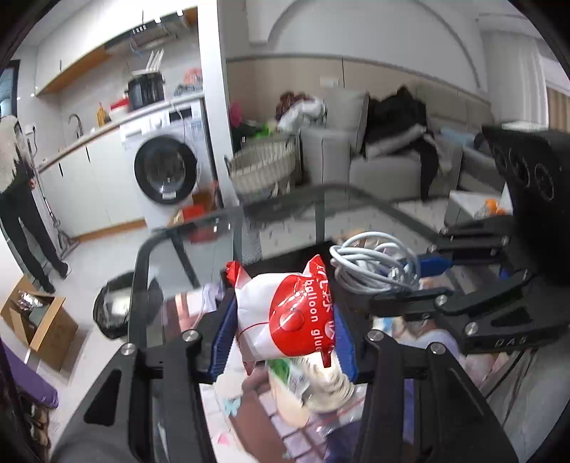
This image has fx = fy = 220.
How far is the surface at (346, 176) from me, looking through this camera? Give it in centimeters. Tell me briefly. From where the picture was taken, the surface at (346, 176) is about 126.6 cm away.
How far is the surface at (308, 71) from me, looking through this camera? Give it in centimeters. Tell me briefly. From where the picture was taken, the surface at (308, 71) is about 145.4 cm away.
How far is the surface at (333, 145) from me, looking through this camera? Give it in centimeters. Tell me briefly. From where the picture was taken, the surface at (333, 145) is about 114.3 cm away.
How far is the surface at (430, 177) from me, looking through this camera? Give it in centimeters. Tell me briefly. From where the picture was taken, the surface at (430, 177) is about 132.8 cm away.
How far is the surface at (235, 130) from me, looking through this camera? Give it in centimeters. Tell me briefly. From where the picture was taken, the surface at (235, 130) is about 137.1 cm away.
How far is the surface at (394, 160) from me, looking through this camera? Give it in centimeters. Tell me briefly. From where the picture was taken, the surface at (394, 160) is about 126.4 cm away.
